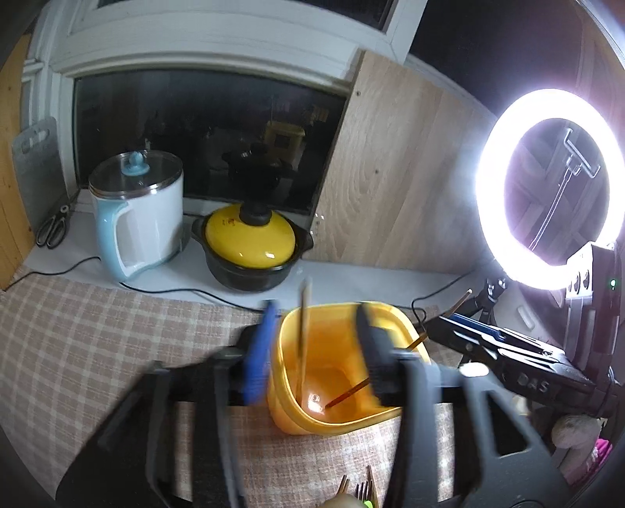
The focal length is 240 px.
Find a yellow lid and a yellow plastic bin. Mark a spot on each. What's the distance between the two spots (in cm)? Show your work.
Yellow lid: at (248, 245), depth ≈ 33.0 cm
Yellow plastic bin: at (335, 364), depth ≈ 30.0 cm
Offset in the image plane ≈ 20.1 cm
Depth offset = 33.0 - 30.0 = 3.0 cm
Total distance = sqrt(offset in the image plane^2 + depth offset^2) = sqrt(20.1^2 + 3.0^2) = 20.3 cm
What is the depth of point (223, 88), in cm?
35.7
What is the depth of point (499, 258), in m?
0.243
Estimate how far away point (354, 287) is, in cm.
46.7
